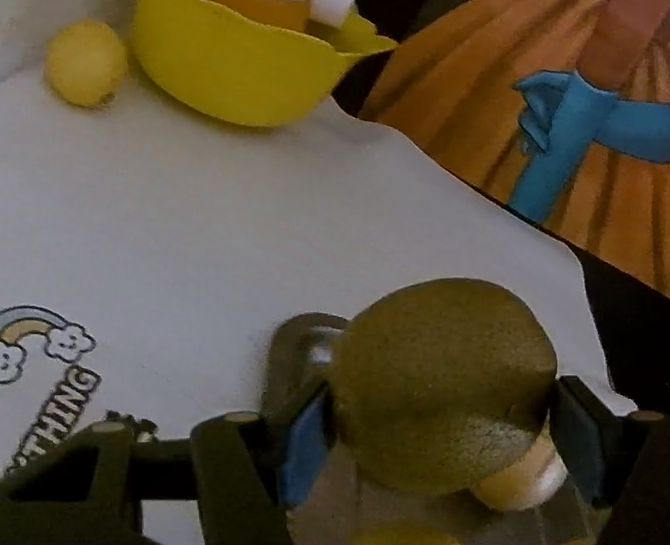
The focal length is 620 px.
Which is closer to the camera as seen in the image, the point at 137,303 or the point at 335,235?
the point at 137,303

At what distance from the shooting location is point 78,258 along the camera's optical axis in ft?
0.931

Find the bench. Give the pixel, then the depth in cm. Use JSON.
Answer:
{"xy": [24, 205], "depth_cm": 28.9}

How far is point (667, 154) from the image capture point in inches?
29.60

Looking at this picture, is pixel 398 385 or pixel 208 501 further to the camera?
pixel 398 385

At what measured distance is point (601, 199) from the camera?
0.808m

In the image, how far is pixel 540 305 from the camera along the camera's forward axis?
1.534 ft

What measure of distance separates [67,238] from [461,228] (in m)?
0.323

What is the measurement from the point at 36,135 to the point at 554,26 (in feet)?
2.044

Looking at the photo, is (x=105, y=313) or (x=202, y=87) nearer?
(x=105, y=313)

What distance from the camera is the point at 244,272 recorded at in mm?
338

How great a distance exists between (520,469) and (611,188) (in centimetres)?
65.4

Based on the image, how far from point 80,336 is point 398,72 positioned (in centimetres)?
62.4

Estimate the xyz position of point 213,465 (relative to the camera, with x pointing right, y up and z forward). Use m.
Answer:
(-0.019, -0.029, 0.090)

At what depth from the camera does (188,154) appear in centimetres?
39.8

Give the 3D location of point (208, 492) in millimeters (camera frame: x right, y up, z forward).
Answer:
(-19, -31, 82)

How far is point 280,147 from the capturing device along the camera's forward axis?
463 millimetres

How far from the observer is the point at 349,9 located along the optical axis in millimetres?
464
